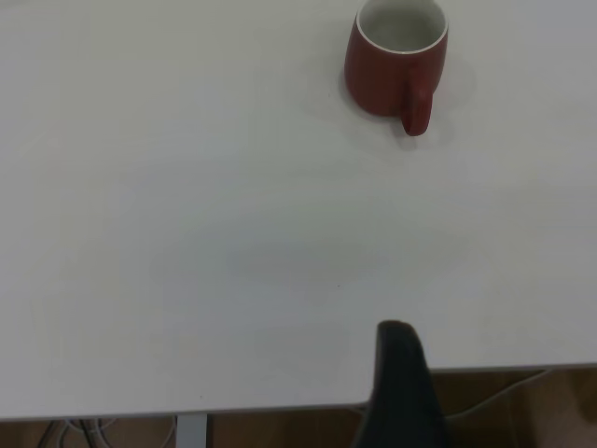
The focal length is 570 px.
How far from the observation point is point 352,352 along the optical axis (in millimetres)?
111

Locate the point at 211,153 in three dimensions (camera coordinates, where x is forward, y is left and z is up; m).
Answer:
(0.560, 0.092, 0.076)

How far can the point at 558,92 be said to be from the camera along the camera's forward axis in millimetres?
580

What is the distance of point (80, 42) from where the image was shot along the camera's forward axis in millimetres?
621

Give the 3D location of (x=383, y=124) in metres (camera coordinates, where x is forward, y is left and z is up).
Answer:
(0.570, -0.079, 0.106)

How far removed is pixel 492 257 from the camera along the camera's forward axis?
510 mm

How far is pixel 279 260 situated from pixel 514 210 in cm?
22.1

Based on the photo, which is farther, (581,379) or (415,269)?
(581,379)

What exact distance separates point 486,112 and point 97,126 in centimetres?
38.8

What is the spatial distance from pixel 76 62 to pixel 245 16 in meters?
0.187

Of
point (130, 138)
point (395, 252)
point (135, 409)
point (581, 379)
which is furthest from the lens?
point (581, 379)

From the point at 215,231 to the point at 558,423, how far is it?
1181 millimetres

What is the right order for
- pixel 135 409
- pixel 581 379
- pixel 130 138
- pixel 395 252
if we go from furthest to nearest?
pixel 581 379 → pixel 130 138 → pixel 395 252 → pixel 135 409

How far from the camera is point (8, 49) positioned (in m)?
0.619

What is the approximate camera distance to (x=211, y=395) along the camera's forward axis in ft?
1.532

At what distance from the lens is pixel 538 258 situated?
1.668 feet

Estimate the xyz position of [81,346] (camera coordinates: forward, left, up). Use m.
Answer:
(0.485, 0.188, -0.098)

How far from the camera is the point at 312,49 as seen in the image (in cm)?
61.0

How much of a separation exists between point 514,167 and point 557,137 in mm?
56

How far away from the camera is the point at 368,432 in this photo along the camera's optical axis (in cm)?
8.8

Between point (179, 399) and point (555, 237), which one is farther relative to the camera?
point (555, 237)

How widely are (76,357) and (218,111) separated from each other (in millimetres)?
269

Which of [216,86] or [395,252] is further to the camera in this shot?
[216,86]
